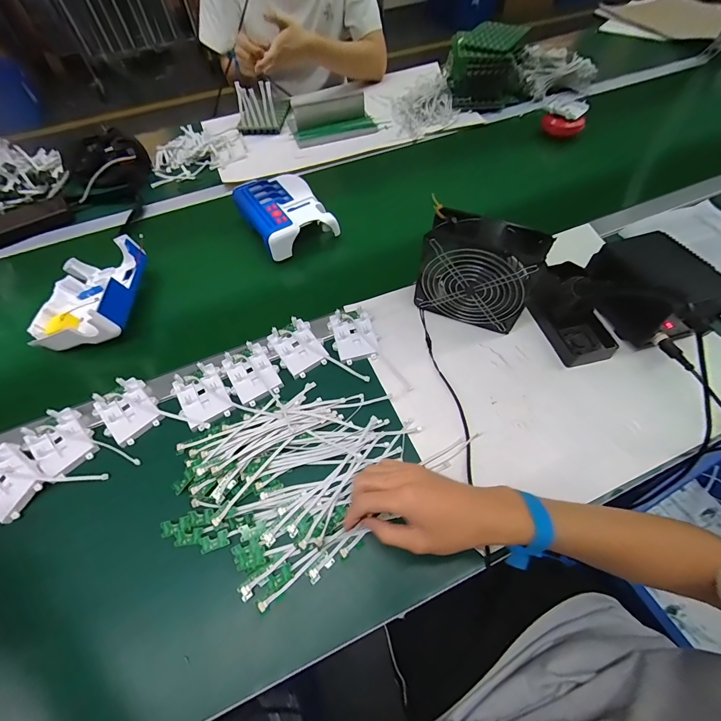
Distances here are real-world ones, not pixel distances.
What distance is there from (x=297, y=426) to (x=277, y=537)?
126 millimetres

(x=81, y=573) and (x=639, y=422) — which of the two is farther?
(x=81, y=573)

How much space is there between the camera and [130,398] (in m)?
0.479

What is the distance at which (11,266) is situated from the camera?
76.3 centimetres

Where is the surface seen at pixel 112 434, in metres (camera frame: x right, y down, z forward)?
(-0.320, 0.095, 0.456)

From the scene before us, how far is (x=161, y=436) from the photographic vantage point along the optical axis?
62.8 centimetres

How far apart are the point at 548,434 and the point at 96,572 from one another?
0.658 m

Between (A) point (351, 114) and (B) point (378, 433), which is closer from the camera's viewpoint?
(B) point (378, 433)

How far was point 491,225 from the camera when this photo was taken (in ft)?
1.490

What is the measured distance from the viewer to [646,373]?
0.467 m

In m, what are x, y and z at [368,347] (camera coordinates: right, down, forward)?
(0.012, -0.019, 0.514)

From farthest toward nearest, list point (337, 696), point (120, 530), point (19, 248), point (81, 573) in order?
1. point (337, 696)
2. point (19, 248)
3. point (120, 530)
4. point (81, 573)

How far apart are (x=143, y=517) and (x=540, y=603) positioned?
62.0cm

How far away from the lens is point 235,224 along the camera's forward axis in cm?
74.8

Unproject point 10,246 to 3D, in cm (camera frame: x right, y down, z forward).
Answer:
(-67.7, -22.1, 68.3)

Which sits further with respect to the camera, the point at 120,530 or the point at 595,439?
the point at 120,530

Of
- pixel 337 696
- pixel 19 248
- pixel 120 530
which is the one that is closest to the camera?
pixel 120 530

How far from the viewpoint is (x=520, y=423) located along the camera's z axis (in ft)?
1.492

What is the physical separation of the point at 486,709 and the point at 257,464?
0.377m

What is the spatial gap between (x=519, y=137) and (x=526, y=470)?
1250 millimetres

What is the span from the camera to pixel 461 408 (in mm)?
471

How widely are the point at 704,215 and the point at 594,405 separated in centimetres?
45.7

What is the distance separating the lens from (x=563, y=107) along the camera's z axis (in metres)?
0.778
